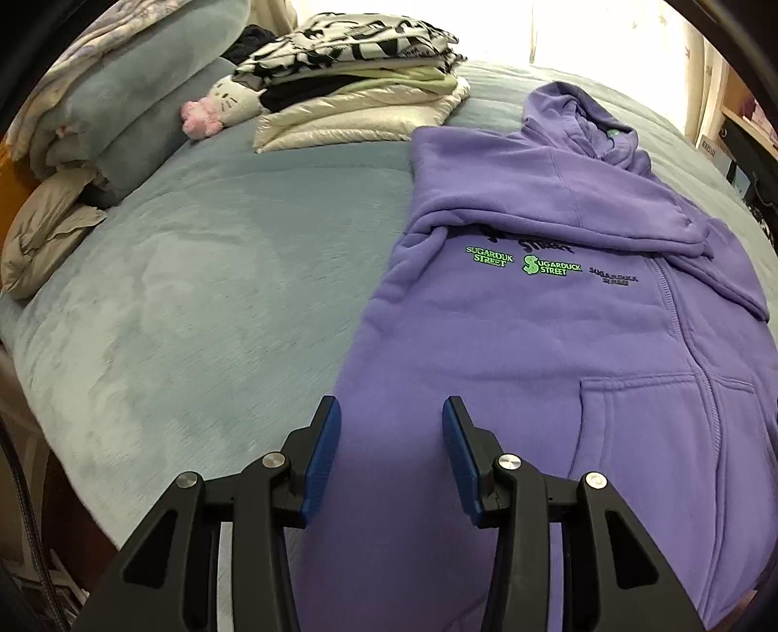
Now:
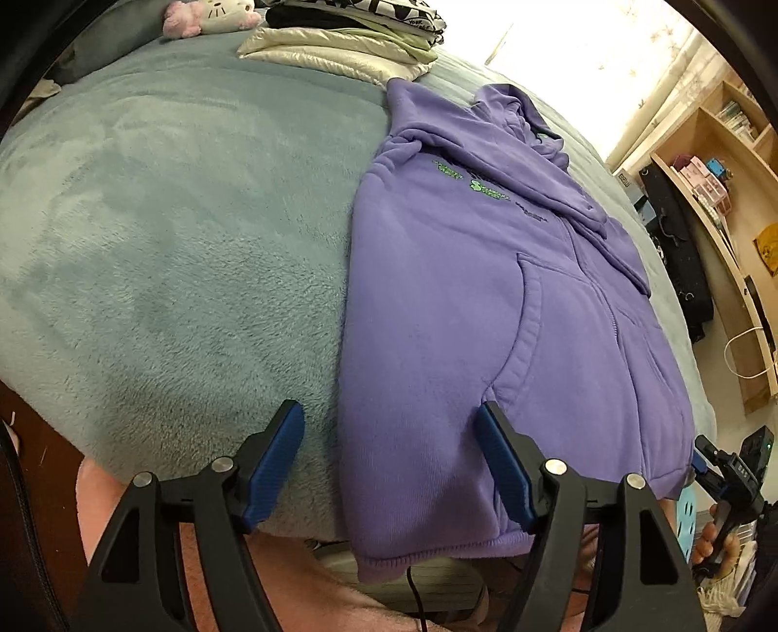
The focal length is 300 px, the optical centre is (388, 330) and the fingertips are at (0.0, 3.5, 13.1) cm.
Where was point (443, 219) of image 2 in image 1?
[467, 366]
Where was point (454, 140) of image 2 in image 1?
[490, 207]
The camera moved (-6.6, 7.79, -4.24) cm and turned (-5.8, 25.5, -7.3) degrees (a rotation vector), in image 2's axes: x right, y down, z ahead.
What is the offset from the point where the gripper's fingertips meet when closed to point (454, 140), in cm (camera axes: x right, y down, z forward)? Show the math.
Same point in image 1: (490, 207)
Lens distortion: significant, but it mostly cancels in the depth
Without the rotation = (490, 207) rotated by (5.8, -25.5, 7.3) degrees = (371, 184)
Disparity in x = 371 - 454 = -83 px
Pixels from centre = 371 - 388 = -17 px
Depth = (focal length · move right - pixels from centre · move ahead) / disparity = (300 · (-6.6) - (-17) · (-4.24)) / (-83) = (-1980 - 72.08) / (-83) = -2052.08 / (-83) = 24.7 cm
Right of the camera ≈ 6.5 cm
Down from the camera ≈ -18.6 cm
Offset = (right, down, depth) - fingertips = (6.5, -18.6, 24.7) - (0.0, 3.5, 13.1) = (6.5, -22.1, 11.6) cm
If I closed now, would that point be between the fingertips? no
